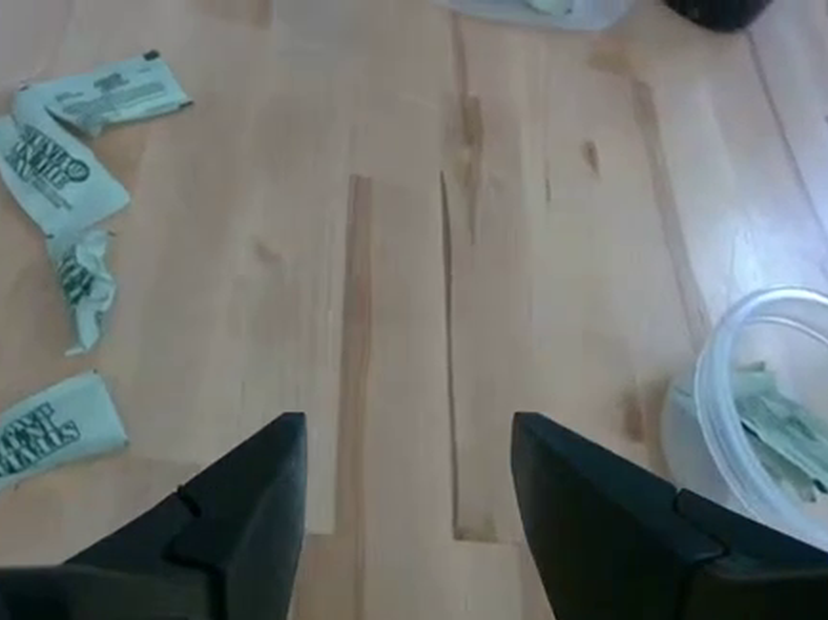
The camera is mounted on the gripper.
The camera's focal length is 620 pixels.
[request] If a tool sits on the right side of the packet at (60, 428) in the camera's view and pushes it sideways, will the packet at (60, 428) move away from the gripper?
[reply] yes
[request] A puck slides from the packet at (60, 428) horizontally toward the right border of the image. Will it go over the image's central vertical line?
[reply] yes
